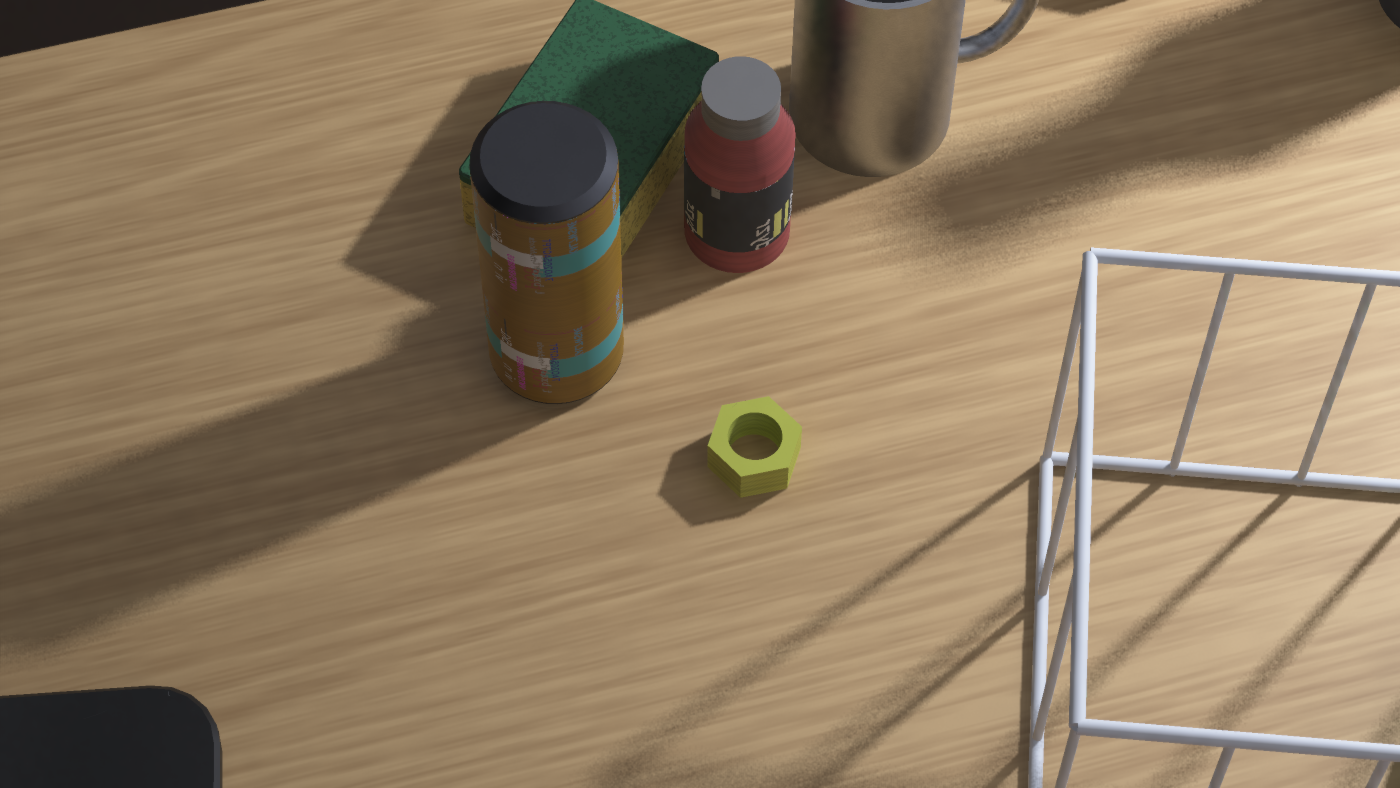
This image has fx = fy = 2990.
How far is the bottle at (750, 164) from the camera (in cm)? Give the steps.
Physical size ≈ 4.2 cm
Edge pixels: (684, 164), (793, 164)
Size in pixels = 793 - 684 = 109 px
Distance from the camera = focal length × physical size / size in pixels = 2990 × 4.2 / 109 = 115.2 cm
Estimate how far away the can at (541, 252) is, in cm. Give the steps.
Physical size ≈ 5.2 cm
Edge pixels: (479, 259), (620, 245)
Size in pixels = √((620 - 479)² + (259 - 245)²) = 142 px
Distance from the camera = focal length × physical size / size in pixels = 2990 × 5.2 / 142 = 109.5 cm
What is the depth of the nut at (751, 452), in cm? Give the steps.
Physical size ≈ 3.9 cm
Edge pixels: (738, 494), (770, 398)
Size in pixels = √((770 - 738)² + (494 - 398)²) = 101 px
Distance from the camera = focal length × physical size / size in pixels = 2990 × 3.9 / 101 = 115.5 cm
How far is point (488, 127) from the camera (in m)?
1.070
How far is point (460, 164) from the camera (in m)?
1.224
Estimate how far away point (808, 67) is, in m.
1.183
